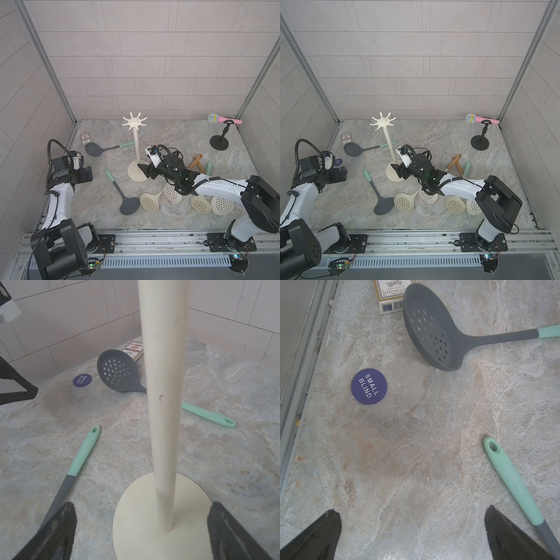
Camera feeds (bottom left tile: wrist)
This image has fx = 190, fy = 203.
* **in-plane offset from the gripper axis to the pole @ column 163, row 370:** Right by 0.9 cm, then up by 6.3 cm.
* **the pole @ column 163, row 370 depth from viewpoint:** 8.3 cm.
